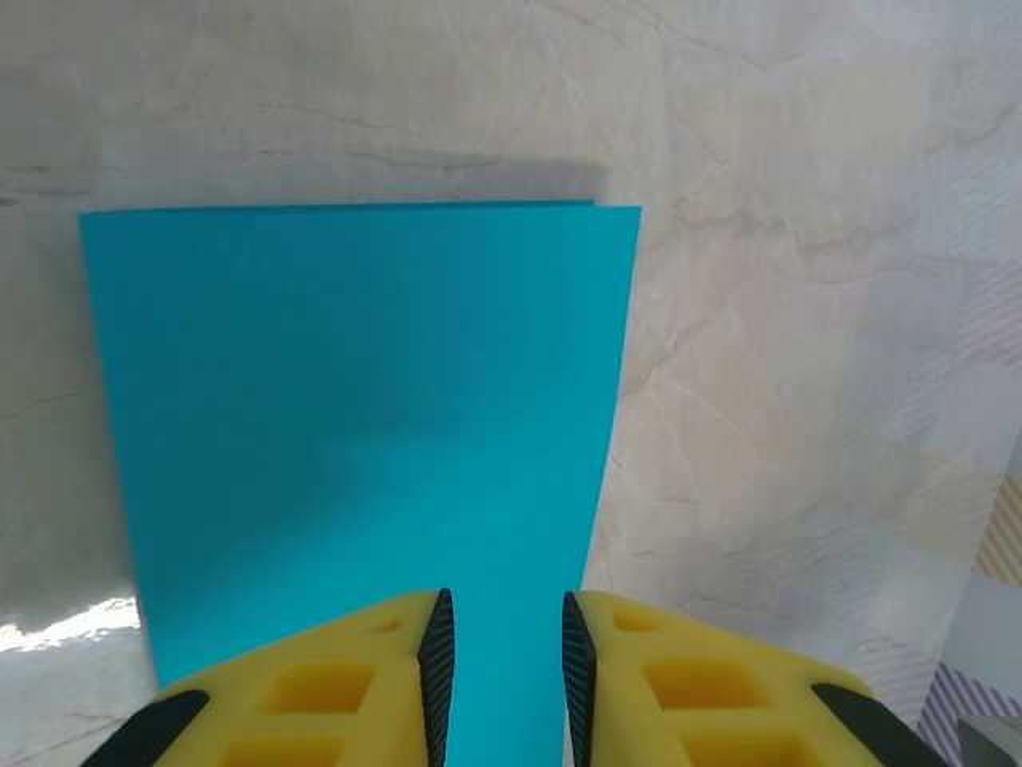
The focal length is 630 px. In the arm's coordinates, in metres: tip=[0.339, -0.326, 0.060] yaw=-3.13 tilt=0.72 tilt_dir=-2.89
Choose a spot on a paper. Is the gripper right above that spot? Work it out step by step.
Paper: at (360, 432)
Spot straight below the gripper: (388, 534)
Gap right in the picture ≈ -0.005 m
Gap up in the picture ≈ 0.022 m
Picture right, in the arm's axes = (cos(yaw), sin(yaw)) = (cos(-3.13), sin(-3.13)) = (-1.000, -0.012)
Picture up, in the arm's axes = (-sin(yaw), cos(yaw)) = (0.012, -1.000)
Move = gap right · picture right + gap up · picture up = -0.005 · (-1.000, -0.012) + 0.022 · (0.012, -1.000) = (0.005, -0.022) m
Target = tip + move = (0.339, -0.326) + (0.005, -0.022) = (0.344, -0.348) m
Length of the move = √(0.005² + (-0.022)²) = 0.023 m
Lined up (within 0.02 m)? 0.023 ≥ 0.02, so no
